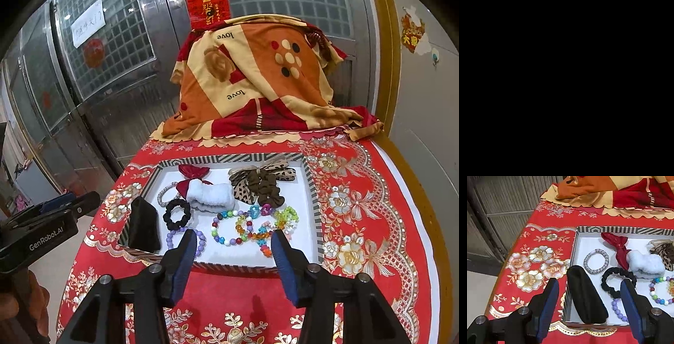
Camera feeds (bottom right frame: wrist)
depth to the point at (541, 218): 46.2 cm
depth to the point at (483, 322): 7.1 cm
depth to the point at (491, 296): 30.7 cm
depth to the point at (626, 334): 23.1 cm
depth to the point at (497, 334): 7.2 cm
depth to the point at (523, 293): 31.2 cm
